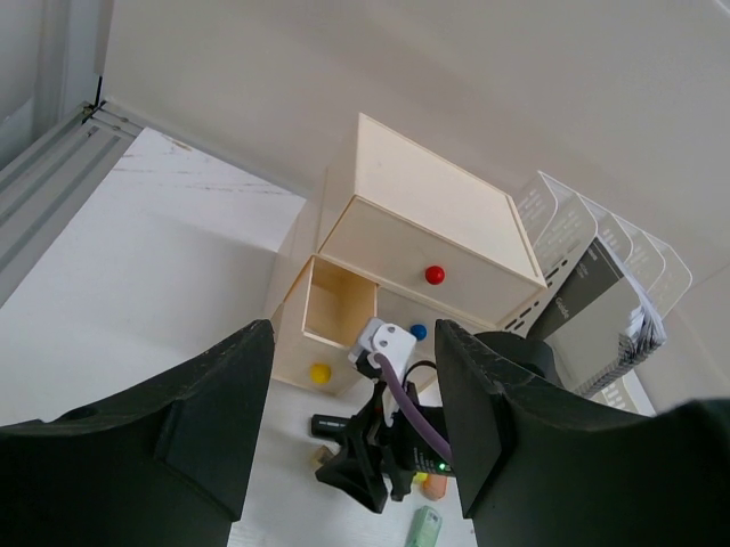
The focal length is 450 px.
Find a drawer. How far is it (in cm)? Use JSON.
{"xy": [331, 302], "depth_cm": 48.1}
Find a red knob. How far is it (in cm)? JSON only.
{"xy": [435, 272], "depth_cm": 43.5}
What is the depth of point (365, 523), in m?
0.451
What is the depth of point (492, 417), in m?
0.078
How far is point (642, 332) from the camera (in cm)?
51.2
